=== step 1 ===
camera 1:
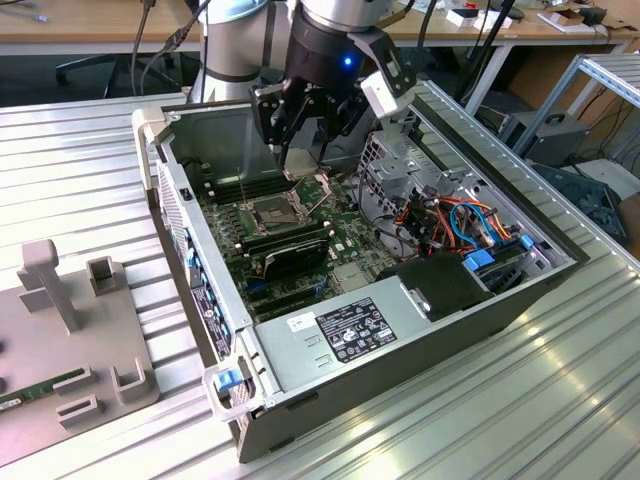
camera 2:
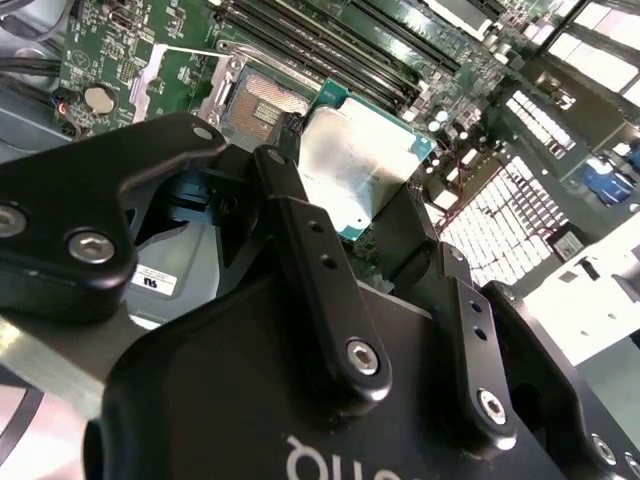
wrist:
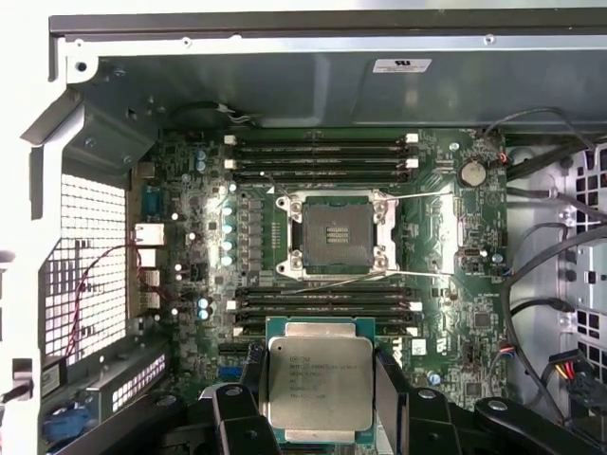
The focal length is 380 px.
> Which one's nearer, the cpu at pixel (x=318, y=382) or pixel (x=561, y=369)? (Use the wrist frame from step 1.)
The cpu at pixel (x=318, y=382)
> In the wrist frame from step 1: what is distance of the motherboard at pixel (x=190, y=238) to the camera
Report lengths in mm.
316 millimeters
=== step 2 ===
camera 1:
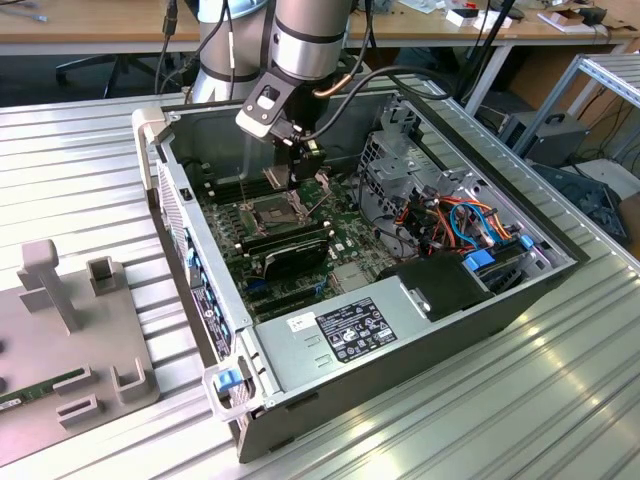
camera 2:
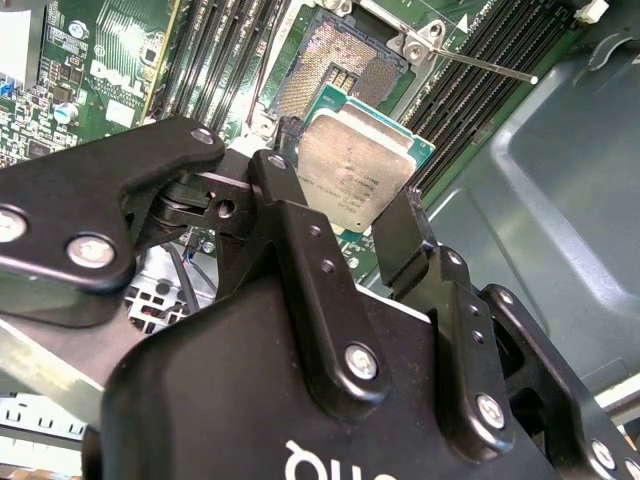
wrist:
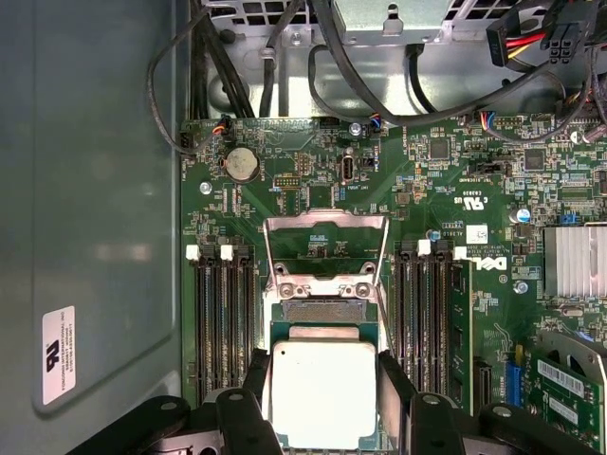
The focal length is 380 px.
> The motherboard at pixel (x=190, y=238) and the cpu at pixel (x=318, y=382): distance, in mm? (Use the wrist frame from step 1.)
201 millimeters
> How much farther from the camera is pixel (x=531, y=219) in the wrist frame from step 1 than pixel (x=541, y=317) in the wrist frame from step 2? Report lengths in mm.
101 millimeters
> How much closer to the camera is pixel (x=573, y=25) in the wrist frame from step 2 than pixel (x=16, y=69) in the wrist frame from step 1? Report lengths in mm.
26 millimeters
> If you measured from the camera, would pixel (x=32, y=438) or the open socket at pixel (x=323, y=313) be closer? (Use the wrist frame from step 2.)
Pixel (x=32, y=438)
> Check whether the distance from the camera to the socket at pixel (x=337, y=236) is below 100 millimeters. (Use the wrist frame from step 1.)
Nope
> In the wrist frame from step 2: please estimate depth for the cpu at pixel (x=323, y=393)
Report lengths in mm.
147 millimeters
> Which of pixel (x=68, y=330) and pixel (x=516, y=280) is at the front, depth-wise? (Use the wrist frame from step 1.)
Pixel (x=68, y=330)
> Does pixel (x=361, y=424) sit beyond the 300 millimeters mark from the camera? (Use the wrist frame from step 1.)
Nope
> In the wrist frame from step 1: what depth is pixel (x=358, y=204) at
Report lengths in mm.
317 millimeters
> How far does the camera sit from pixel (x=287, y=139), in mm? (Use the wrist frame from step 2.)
236 millimeters
